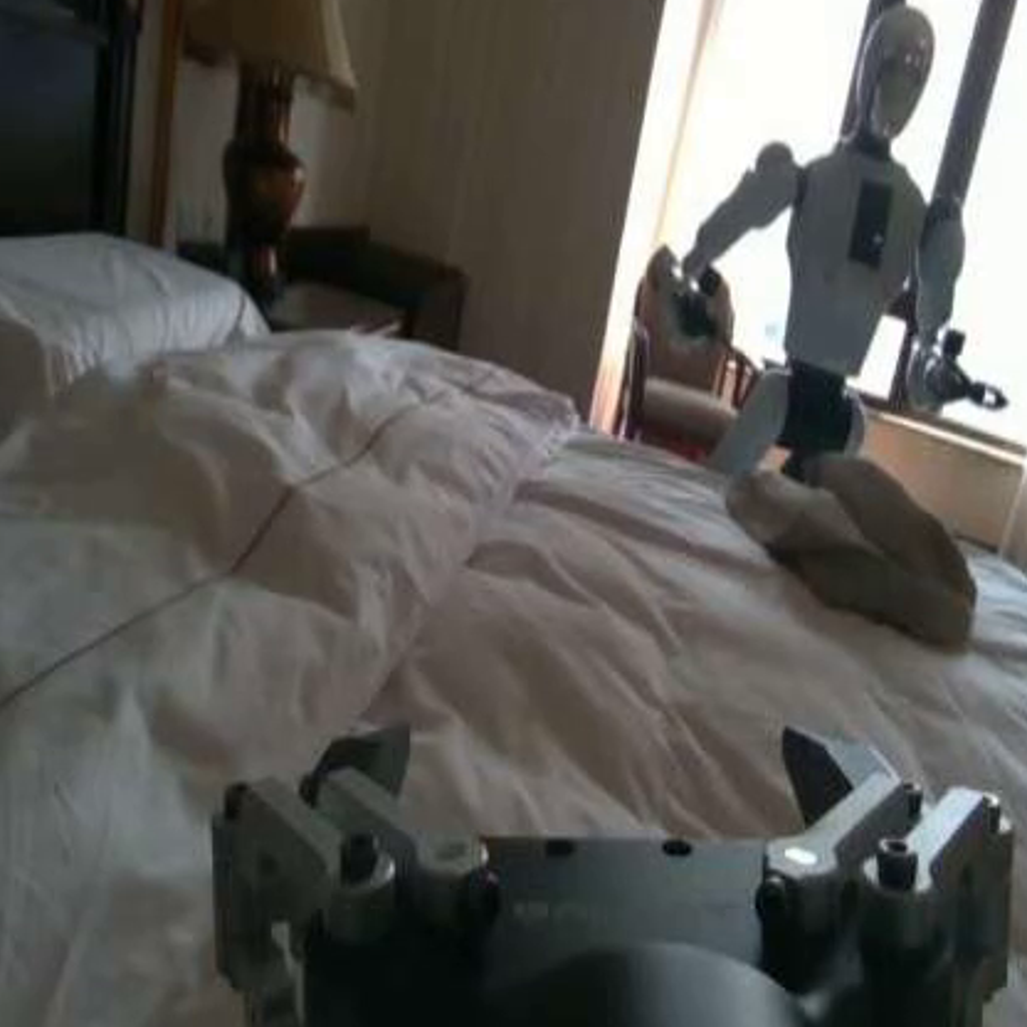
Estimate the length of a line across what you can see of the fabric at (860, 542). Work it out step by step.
Real span ≈ 38.8 cm
Endpoints: (791, 479), (967, 638)
Span in the image = √((967 - 791)² + (638 - 479)²) = 237 px
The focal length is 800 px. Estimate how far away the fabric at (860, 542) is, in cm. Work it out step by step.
Depth = focal length × real span / span in the image = 800 × 38.8 / 237 = 131.0 cm
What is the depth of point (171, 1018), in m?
0.433
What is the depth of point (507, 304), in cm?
355.3
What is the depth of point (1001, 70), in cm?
438.4
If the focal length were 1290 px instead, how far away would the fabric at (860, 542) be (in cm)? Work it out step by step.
Depth = focal length × real span / span in the image = 1290 × 38.8 / 237 = 211.2 cm
